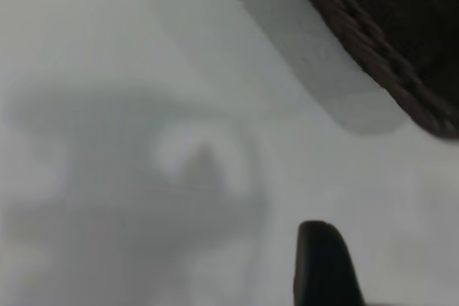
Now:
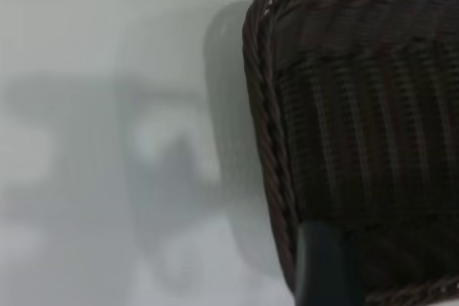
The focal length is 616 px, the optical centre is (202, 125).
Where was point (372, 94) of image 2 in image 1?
out of view
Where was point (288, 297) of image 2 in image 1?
on the gripper
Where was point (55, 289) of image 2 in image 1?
out of view
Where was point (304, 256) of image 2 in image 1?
on the gripper
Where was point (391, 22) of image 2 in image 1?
out of view
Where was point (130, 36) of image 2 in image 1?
out of view
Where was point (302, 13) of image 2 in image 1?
out of view
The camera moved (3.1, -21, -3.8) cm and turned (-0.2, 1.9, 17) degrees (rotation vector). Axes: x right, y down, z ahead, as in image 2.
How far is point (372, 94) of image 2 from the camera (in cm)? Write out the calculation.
In image 1: out of view, so can't triangulate
Depth ≈ 44.7 cm
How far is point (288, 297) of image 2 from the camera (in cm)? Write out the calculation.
In image 1: it moves with the camera, so can't triangulate
Depth ≈ 9.6 cm
